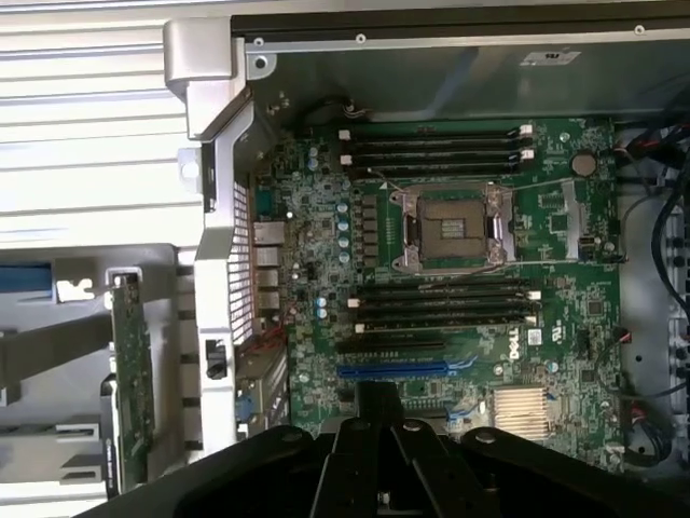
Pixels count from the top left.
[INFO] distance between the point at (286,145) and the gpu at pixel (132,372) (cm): 21.6
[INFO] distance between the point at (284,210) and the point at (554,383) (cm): 27.1
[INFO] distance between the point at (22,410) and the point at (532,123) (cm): 50.5
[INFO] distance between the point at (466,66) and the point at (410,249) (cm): 14.6
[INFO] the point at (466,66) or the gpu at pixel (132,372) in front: point at (466,66)
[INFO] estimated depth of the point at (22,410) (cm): 37.0
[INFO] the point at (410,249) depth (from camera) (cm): 35.1
